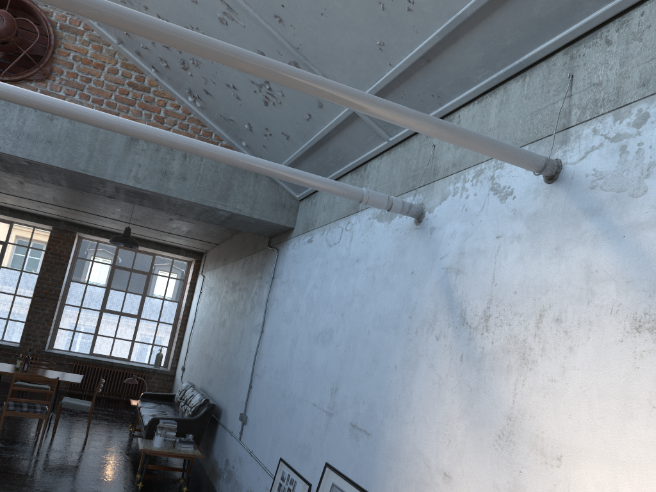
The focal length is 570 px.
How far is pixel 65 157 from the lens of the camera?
6.11m

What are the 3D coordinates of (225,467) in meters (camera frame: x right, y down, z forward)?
(-1.33, 2.87, 7.34)

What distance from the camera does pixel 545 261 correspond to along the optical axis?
2.66m

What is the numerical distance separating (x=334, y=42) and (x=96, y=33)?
147 inches

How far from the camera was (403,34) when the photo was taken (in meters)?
3.54

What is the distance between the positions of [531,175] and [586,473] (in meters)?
1.43

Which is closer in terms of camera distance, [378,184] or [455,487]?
[455,487]

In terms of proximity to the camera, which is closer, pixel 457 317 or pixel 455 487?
pixel 455 487

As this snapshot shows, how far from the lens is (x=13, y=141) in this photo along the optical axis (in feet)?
19.5

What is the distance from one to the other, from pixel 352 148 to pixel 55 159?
3.27 metres

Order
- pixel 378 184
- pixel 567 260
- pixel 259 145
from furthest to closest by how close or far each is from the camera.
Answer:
pixel 259 145 → pixel 378 184 → pixel 567 260

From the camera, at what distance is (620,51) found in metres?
2.53

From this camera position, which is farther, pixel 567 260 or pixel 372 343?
pixel 372 343

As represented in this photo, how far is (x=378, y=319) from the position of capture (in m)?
4.16

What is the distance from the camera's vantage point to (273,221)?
6.86 meters

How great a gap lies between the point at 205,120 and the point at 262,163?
3394mm

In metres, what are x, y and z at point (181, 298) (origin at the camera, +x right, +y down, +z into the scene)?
(-3.91, 1.41, 15.17)

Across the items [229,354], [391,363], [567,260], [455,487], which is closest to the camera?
[567,260]

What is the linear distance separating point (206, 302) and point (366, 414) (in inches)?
343

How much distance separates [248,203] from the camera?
677 cm

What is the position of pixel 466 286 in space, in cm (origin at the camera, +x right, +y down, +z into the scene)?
(78, 23, 321)

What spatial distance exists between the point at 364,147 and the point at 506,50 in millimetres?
1968

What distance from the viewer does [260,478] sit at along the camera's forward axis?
587 cm
